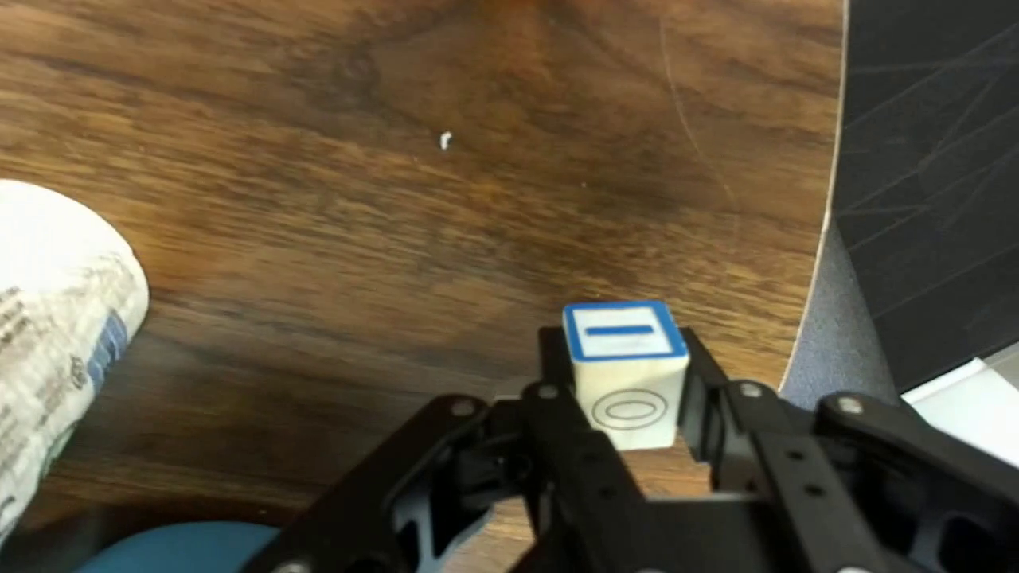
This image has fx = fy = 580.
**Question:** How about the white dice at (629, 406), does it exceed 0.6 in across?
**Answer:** yes

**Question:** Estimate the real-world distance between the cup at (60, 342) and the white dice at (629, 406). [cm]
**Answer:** 13.5 cm

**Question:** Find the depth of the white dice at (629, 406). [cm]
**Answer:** 14.7 cm

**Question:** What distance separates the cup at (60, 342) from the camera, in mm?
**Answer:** 135 mm

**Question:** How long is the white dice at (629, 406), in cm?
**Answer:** 3.9 cm

